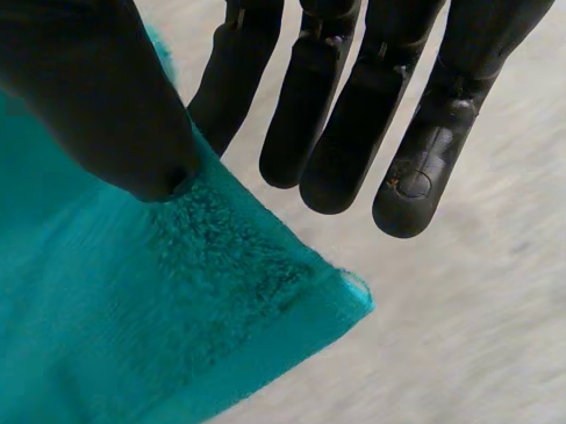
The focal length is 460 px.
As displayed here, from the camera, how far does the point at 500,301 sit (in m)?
0.554

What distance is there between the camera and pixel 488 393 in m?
0.541

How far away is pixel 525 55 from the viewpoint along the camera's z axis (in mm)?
595

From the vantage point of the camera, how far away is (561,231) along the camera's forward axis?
0.558 m

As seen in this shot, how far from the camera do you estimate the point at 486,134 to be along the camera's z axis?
0.586 metres

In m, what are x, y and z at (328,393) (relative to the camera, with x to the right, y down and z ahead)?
(0.056, 0.224, 0.561)

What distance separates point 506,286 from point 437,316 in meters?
0.088

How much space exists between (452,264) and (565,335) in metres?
0.148

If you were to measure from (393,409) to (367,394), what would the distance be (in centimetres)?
3.4

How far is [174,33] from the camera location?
0.657 metres

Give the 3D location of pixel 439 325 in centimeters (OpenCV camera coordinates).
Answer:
(18.9, 13.8, 55.8)

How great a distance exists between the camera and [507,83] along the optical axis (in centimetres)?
59.2

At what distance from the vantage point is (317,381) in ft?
1.850

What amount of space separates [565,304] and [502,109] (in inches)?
9.75

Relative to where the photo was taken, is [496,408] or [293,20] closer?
[496,408]

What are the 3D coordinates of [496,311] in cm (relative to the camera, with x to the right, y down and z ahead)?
(25.5, 12.0, 55.3)

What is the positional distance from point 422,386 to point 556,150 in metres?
0.330

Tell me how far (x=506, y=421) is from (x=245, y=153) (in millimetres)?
455

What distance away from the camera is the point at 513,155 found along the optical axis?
578mm

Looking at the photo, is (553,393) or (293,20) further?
(293,20)
